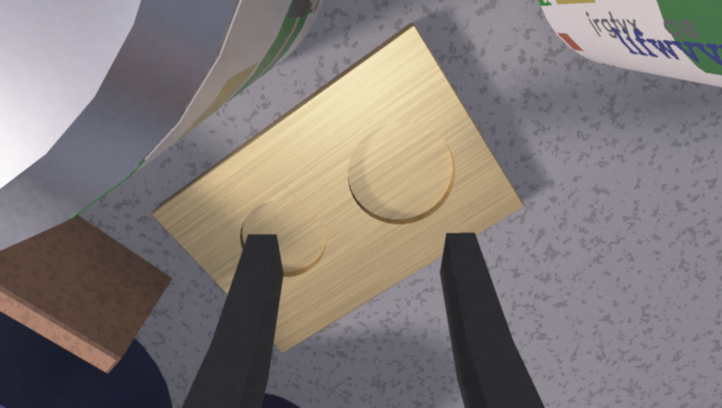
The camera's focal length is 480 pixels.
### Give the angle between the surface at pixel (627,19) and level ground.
approx. 90 deg

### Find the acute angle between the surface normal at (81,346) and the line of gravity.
approx. 0 deg

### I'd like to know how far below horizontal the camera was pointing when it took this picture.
approx. 68 deg

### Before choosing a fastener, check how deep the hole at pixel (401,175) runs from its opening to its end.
approx. 0.4 cm

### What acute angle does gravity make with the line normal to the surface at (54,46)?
approx. 0 deg

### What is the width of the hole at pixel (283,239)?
approx. 2.8 cm

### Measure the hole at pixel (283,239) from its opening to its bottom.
approx. 0.4 cm

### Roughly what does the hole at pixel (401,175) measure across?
approx. 3.4 cm

